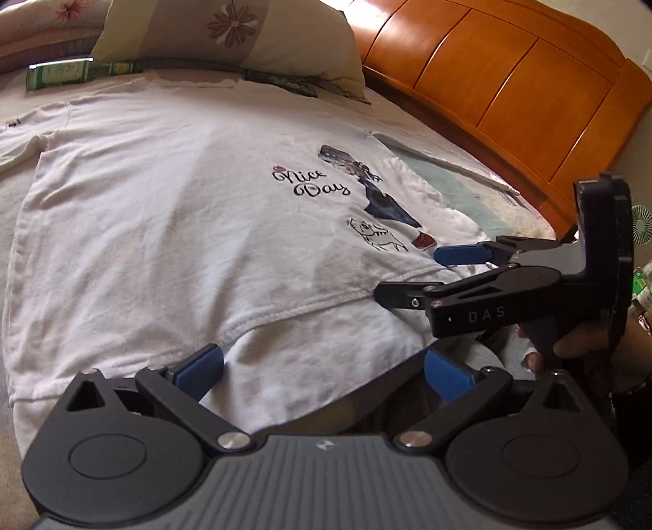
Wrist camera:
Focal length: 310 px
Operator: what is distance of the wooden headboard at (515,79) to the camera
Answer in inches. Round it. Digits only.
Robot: 25
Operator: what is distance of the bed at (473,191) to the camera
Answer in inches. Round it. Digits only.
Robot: 20
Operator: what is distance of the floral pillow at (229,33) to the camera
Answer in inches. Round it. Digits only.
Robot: 19
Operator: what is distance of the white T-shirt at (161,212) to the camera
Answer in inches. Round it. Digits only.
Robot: 8
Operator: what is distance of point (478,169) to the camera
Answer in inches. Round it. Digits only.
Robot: 25
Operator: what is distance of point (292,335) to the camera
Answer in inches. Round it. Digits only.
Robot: 7
